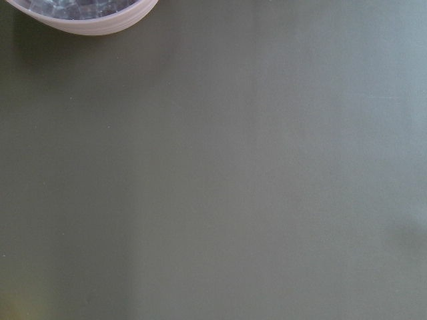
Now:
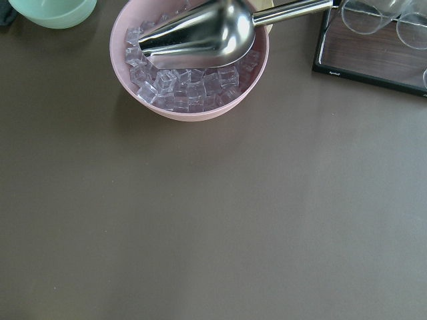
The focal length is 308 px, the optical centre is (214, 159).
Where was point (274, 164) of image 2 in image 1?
[216, 69]
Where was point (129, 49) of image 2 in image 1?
out of view
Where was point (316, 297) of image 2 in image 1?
[283, 196]
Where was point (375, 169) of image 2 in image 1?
[323, 53]
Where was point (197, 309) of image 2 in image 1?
[165, 237]
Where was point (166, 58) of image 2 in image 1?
out of view
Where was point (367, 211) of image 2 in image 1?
[320, 99]
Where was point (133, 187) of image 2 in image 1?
[61, 126]
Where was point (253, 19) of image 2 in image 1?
out of view
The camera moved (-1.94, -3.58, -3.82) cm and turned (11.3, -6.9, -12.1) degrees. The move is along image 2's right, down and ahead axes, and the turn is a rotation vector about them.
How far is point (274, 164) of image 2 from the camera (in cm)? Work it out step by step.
Match in image 1: (216, 69)
Lens distortion: small
Without the rotation = (216, 69) rotated by (-11.3, 6.9, 12.1) degrees = (265, 137)
Disparity in y = 137 - 164 = -27 px
Pixels from centre = 137 - 159 = -22 px
Depth = (focal length * move down - pixels from centre * move ahead) / disparity = (308 * (-3.58) - (-22) * (-3.82)) / (-27) = (-1102.64 - 84.04) / (-27) = -1186.68 / (-27) = 44.0 cm
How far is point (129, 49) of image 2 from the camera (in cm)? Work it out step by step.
Match in image 1: out of view, so can't triangulate
Depth ≈ 40.4 cm
